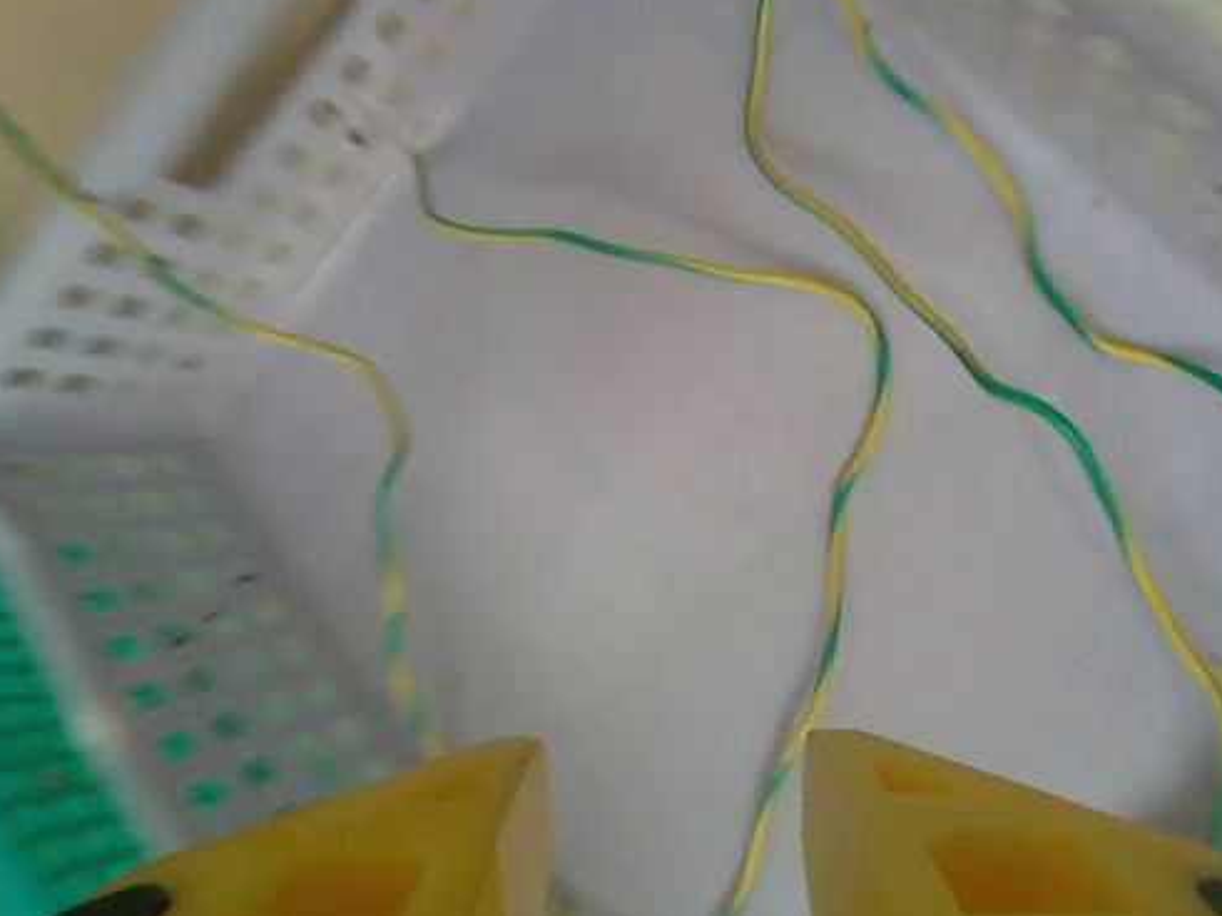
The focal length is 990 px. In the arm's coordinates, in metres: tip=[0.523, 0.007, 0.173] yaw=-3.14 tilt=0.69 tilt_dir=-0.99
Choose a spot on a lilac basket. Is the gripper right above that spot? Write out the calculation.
Lilac basket: at (608, 566)
Spot straight below the gripper: (939, 621)
Error right in the image ≈ -0.086 m
Error up in the image ≈ 0.012 m
Image right, in the arm's axes = (cos(yaw), sin(yaw)) = (cos(-3.14), sin(-3.14)) = (-1.000, -0.002)
Image up, in the arm's axes = (-sin(yaw), cos(yaw)) = (0.002, -1.000)
Move = error right × image right + error up × image up = -0.086 × (-1.000, -0.002) + 0.012 × (0.002, -1.000) = (0.086, -0.012) m
New position = tip + move = (0.523, 0.007) + (0.086, -0.012) = (0.609, -0.005) m
Distance to move = √(0.086² + (-0.012)²) = 0.087 m
Lined up (within 0.02 m)? 0.087 ≥ 0.02, so no
